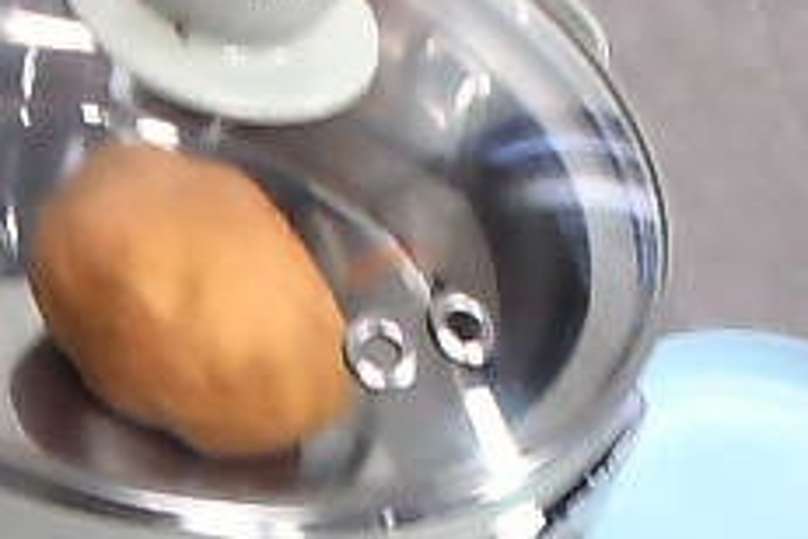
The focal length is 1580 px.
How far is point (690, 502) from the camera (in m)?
0.539
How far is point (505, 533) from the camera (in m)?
0.349
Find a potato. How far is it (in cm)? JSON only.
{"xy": [187, 299], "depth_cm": 38.8}
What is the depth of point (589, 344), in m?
0.394
